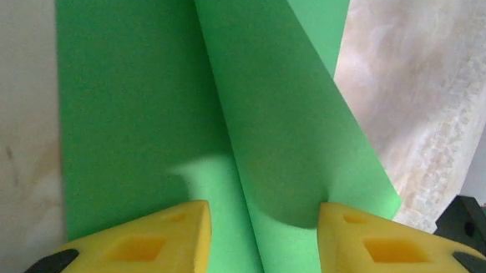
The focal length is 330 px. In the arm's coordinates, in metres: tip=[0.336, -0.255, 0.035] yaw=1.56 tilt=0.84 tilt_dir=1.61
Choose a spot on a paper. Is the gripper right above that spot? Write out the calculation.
Paper: at (156, 132)
Where the gripper would land: (264, 217)
Offset right in the image: about -0.019 m
Offset up in the image: about 0.029 m
Image right, in the arm's axes = (cos(yaw), sin(yaw)) = (cos(1.56), sin(1.56)) = (0.011, 1.000)
Image up, in the arm's axes = (-sin(yaw), cos(yaw)) = (-1.000, 0.011)
Move = offset right * image right + offset up * image up = -0.019 * (0.011, 1.000) + 0.029 * (-1.000, 0.011) = (-0.029, -0.019) m
Goal = tip + move = (0.336, -0.255) + (-0.029, -0.019) = (0.307, -0.274) m
Distance to move = sqrt((-0.029)^2 + (-0.019)^2) = 0.035 m
Lined up (within 0.02 m)? 0.035 >= 0.02, so no
